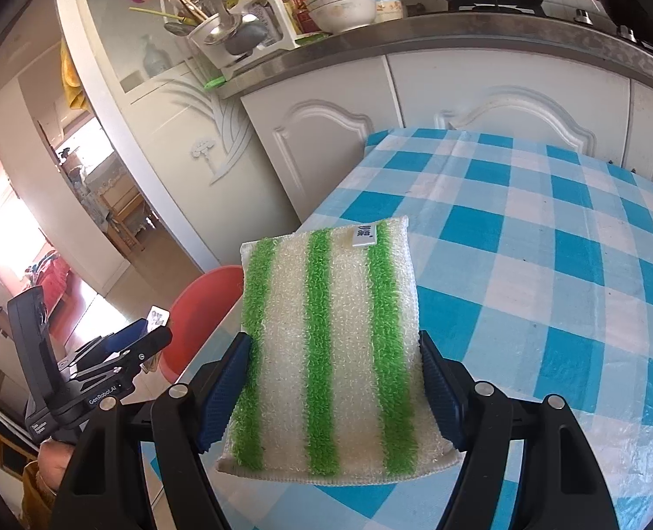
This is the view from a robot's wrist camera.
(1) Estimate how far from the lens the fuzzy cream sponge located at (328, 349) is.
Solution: About 10.7 cm from the camera.
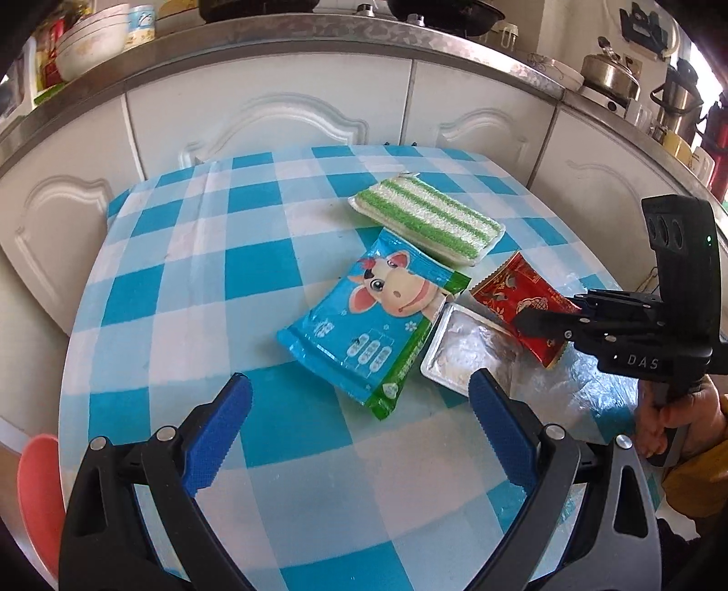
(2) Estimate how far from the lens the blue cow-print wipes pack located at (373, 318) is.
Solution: About 16.3 cm from the camera.
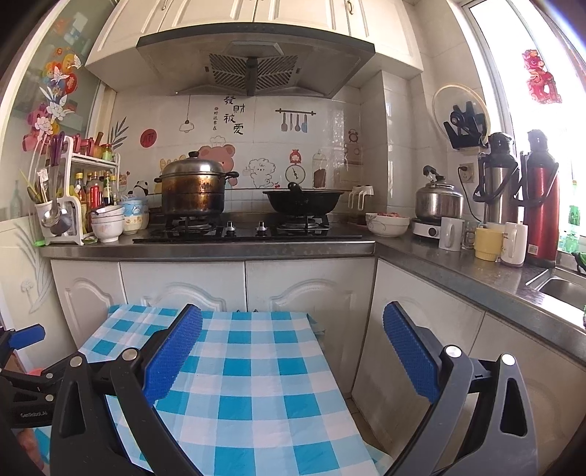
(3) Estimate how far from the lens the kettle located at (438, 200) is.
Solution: About 67.2 cm from the camera.
